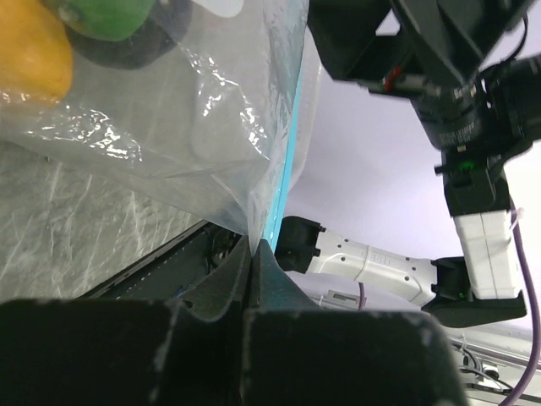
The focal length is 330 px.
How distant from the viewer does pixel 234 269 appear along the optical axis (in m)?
0.10

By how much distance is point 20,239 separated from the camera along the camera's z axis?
0.19 m

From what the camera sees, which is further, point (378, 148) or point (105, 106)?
point (378, 148)

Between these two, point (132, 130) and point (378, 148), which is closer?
point (132, 130)

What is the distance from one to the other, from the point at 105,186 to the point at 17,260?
3.07 inches

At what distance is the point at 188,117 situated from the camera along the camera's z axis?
178mm

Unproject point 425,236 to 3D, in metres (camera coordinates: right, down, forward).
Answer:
(0.377, 0.075, 0.793)

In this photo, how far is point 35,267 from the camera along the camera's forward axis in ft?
0.67

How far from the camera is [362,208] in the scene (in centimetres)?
81.1

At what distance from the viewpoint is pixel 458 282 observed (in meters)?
0.48

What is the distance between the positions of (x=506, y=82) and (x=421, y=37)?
14.3 cm

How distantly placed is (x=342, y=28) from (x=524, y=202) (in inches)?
26.08

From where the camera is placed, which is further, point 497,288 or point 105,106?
point 497,288

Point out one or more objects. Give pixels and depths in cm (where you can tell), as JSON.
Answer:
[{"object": "zipper", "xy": [287, 161]}, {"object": "green apple", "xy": [106, 15]}, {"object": "orange fruit", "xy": [30, 51], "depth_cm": 10.4}]

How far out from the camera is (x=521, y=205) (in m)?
0.69

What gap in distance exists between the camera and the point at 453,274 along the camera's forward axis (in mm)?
491

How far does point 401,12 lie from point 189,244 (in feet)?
1.10

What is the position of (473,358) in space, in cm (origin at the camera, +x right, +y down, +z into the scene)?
(46.4, 34.7, 74.2)
